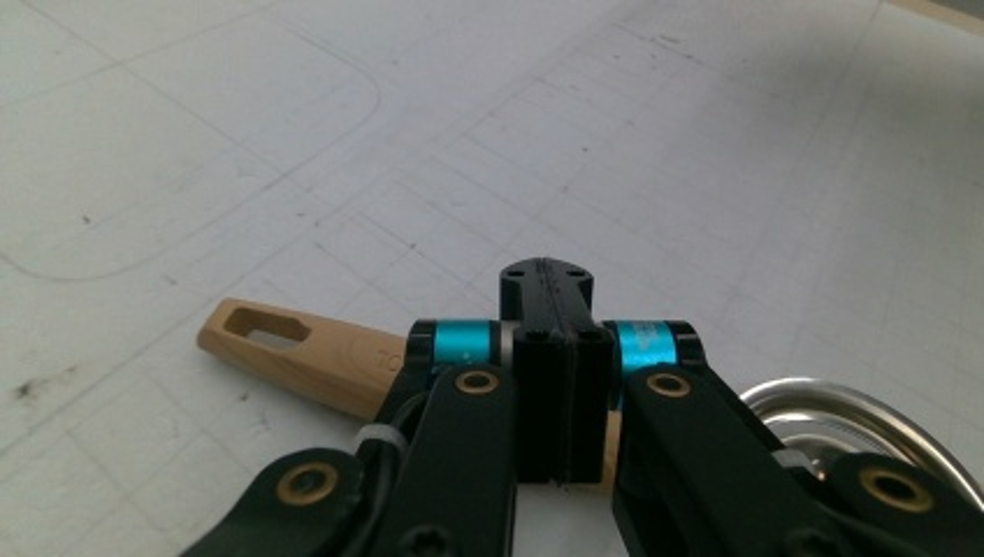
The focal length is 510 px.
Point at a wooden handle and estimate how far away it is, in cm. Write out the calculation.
Pixel: (333, 360)
Endpoints: (286, 388), (312, 316)
Apparent span = √((312 − 286)² + (388 − 316)²) = 77 px
Real span ≈ 1.9 cm
Distance = focal length × real span ÷ apparent span = 510 × 1.9 ÷ 77 = 12.6 cm
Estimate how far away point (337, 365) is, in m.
0.123
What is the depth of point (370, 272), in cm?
16.1
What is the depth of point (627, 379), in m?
0.069
